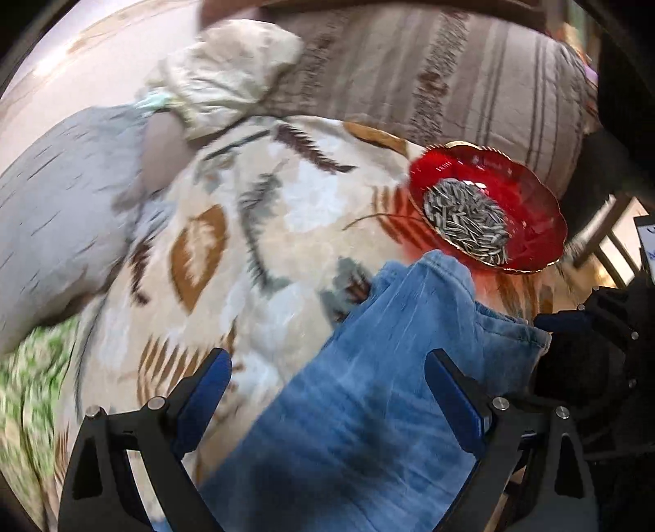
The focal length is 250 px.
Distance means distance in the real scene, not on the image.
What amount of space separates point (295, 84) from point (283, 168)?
10.19 inches

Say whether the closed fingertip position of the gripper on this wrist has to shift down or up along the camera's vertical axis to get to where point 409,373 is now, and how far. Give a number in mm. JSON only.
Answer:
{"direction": "down", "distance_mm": 30}

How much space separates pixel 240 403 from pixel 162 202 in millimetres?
390

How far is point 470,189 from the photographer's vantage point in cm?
27.2

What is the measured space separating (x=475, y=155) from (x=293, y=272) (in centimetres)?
28.0

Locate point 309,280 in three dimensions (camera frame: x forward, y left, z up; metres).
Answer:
(0.252, 0.017, 0.001)

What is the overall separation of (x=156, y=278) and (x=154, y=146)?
0.329 m

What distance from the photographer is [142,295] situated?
0.906 feet

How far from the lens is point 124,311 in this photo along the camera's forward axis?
0.267 metres

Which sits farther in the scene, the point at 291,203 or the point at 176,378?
the point at 291,203

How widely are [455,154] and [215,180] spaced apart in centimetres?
37.9

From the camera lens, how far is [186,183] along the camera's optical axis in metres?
0.403

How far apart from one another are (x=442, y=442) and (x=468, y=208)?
24.7cm

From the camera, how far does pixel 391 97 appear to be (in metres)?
0.328

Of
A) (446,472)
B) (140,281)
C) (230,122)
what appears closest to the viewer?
(446,472)

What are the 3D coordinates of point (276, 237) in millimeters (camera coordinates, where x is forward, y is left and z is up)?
(274, 55, 49)

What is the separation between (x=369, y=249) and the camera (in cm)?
25.9

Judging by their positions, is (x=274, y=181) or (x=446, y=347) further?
(x=274, y=181)

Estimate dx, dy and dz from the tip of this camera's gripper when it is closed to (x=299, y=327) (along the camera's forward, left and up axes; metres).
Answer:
(0.062, 0.020, -0.001)

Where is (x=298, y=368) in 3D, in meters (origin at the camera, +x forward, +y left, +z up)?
(0.186, 0.021, -0.067)

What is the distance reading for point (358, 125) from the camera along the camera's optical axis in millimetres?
339

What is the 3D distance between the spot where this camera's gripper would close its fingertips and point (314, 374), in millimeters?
46

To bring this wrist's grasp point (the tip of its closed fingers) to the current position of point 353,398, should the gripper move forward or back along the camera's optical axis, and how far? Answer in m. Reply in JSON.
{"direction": "forward", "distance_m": 0.026}

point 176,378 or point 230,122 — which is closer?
point 176,378

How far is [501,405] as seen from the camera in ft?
0.203

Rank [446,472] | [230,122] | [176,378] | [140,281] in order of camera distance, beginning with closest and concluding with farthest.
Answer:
[446,472] → [176,378] → [140,281] → [230,122]

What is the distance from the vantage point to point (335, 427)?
0.150 m
